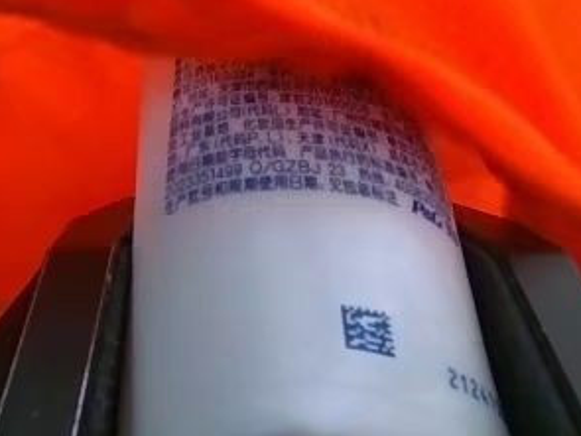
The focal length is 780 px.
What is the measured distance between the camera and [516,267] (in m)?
0.073

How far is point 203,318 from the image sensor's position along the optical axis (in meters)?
0.061

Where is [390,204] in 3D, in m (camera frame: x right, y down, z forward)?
(0.009, -0.001, 0.069)

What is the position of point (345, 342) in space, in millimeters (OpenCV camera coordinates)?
(4, 9, 59)

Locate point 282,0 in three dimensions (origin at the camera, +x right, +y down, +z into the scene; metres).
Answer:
(-0.001, -0.021, 0.074)

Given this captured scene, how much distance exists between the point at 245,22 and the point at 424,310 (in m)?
0.032

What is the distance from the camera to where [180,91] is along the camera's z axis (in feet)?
0.253

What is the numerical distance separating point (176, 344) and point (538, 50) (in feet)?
0.192

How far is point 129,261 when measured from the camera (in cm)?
7.5

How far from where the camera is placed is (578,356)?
64 mm

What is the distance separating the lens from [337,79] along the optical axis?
7.6 centimetres

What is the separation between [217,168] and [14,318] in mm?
22

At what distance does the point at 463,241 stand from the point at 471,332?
13mm

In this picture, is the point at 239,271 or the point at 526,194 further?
the point at 526,194

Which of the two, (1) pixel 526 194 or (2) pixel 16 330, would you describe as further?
(1) pixel 526 194

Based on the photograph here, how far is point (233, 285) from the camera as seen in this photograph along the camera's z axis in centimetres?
6.2

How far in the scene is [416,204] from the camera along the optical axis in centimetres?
7.1

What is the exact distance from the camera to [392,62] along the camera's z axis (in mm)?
77

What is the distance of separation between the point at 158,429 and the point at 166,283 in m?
0.012
